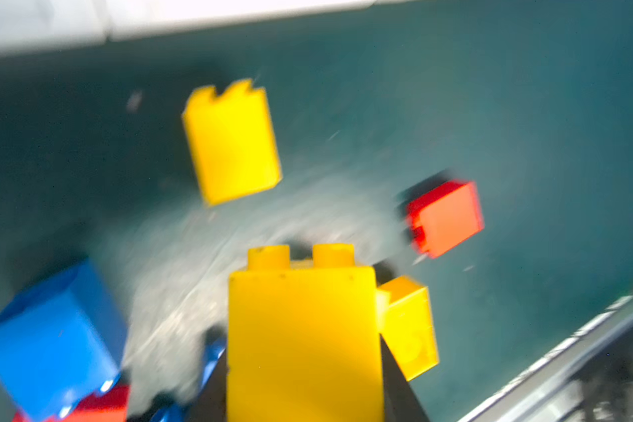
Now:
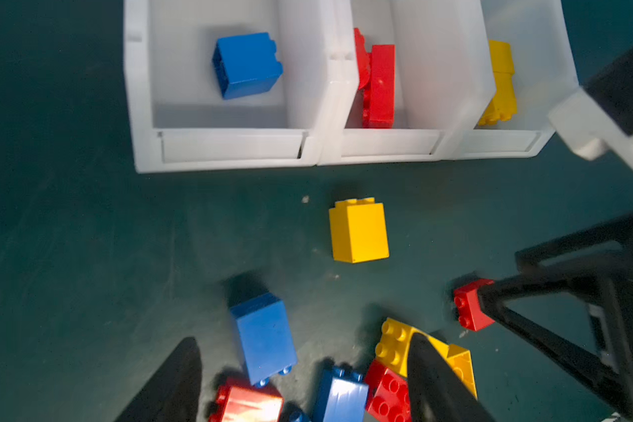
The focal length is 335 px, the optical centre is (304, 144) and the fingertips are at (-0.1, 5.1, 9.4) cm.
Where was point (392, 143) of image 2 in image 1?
out of view
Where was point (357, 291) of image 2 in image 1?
[249, 230]
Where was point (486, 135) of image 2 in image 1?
out of view
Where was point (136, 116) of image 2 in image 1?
out of view
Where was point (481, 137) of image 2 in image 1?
out of view
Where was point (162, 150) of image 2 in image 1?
out of view
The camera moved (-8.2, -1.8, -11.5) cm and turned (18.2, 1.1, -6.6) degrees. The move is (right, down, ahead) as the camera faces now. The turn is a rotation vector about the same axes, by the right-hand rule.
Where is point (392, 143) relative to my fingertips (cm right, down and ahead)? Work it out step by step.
In image 1: out of view, so can't triangulate
Estimated depth ~ 25.8 cm
Right of the camera = (x - centre x) * depth / focal length = (392 - 304) * 25.8 / 335 = 6.8 cm
Down from the camera = (y - centre y) * depth / focal length = (143 - 144) * 25.8 / 335 = -0.1 cm
From the fingertips = (right, down, depth) - fingertips = (6.8, -0.1, 25.8) - (-0.1, 5.1, 9.4) = (6.9, -5.2, 16.4) cm
Between the fingers? no
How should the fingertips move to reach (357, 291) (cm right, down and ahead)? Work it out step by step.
In image 1: (249, 230)
Lens distortion: small
Without the rotation = (249, 230) rotated by (-18.2, -1.1, 6.6) degrees = (216, 350)
Disparity in x = 216 - 357 = -141 px
Pixels from centre = 216 - 304 = -88 px
Depth = (focal length * move right - pixels from centre * move ahead) / disparity = (335 * (-8.2) - (-88) * (-11.5)) / (-141) = (-2747 - 1012) / (-141) = -3759 / (-141) = 26.7 cm
Right of the camera ~ 4.2 cm
Down from the camera ~ 10.9 cm
From the fingertips = (right, down, depth) - fingertips = (4.2, 10.9, 26.7) - (-0.1, 5.1, 9.4) = (4.3, 5.8, 17.3) cm
Between the fingers? no
